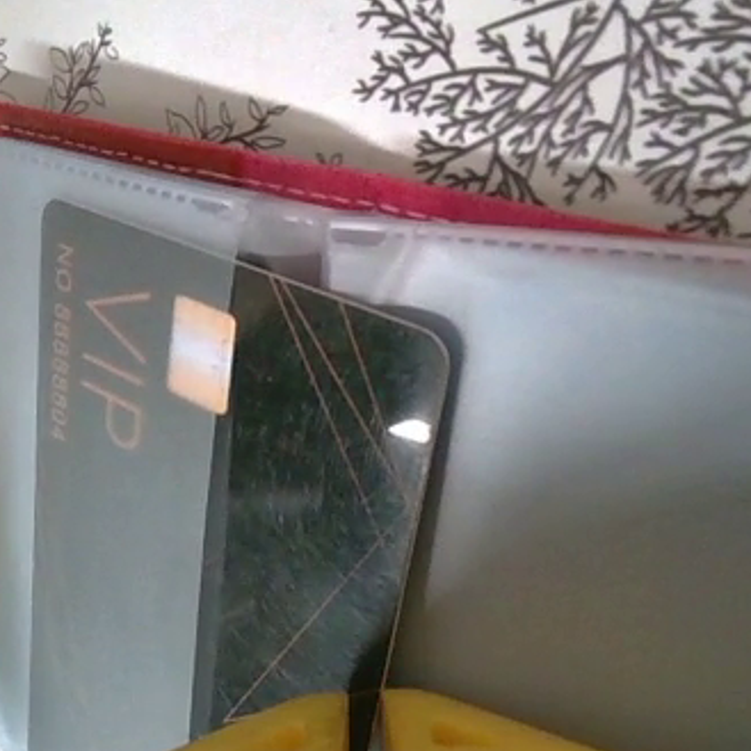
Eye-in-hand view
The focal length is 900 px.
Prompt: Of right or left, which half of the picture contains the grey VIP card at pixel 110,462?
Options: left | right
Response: left

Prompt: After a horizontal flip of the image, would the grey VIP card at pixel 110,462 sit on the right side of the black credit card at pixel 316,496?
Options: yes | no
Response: yes

